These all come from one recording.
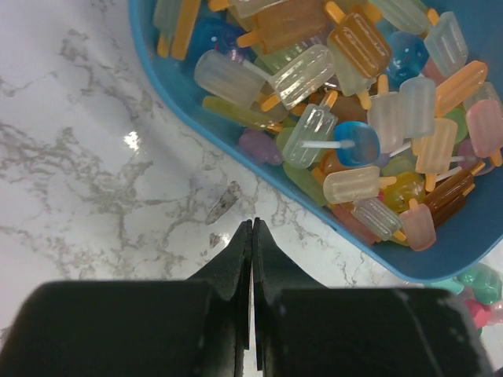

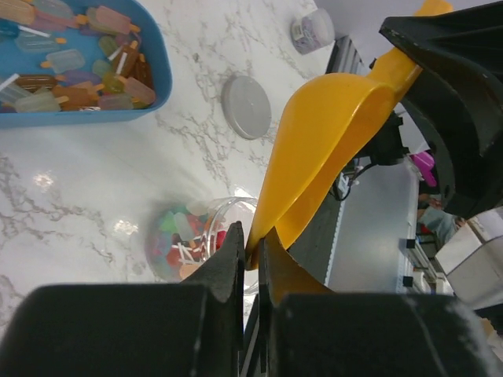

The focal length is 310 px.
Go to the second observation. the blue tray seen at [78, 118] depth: 233 mm
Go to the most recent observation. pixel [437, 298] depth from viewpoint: 33 mm
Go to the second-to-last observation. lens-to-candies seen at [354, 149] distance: 133 mm
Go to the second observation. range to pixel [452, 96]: 184 mm
